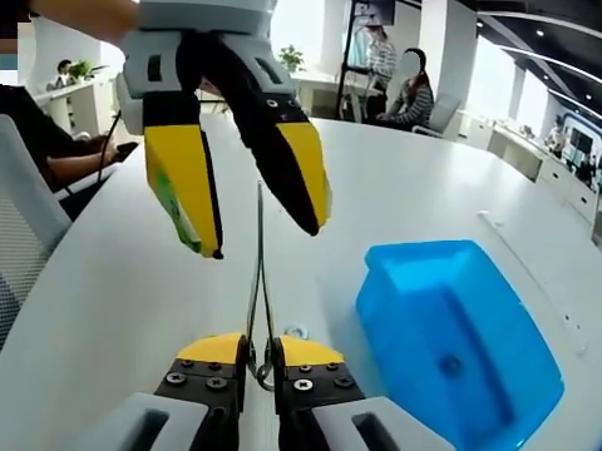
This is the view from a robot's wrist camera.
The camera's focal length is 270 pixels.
[request] Need the farther of pixel x=42, y=281 and pixel x=279, y=103 from the camera. Use a full sentence.
[reply] Between pixel x=279, y=103 and pixel x=42, y=281, the one that lies farther from the camera is pixel x=42, y=281.
[request] need distance pixel x=142, y=221 to pixel x=389, y=118
Use a full sentence.
[reply] A straight line from pixel x=142, y=221 to pixel x=389, y=118 would be 87.5 inches long.
[request] how far is pixel x=79, y=90 from pixel x=279, y=103 in real life
Use a full sentence.
[reply] A straight line from pixel x=279, y=103 to pixel x=79, y=90 would be 137.9 inches long.
[request] is pixel x=389, y=118 behind pixel x=142, y=221 depth-wise
(yes/no)
[reply] Yes.
[request] Is pixel x=339, y=153 nearer to the point the photo was taken from than pixel x=79, y=90? (yes/no)
[reply] Yes.
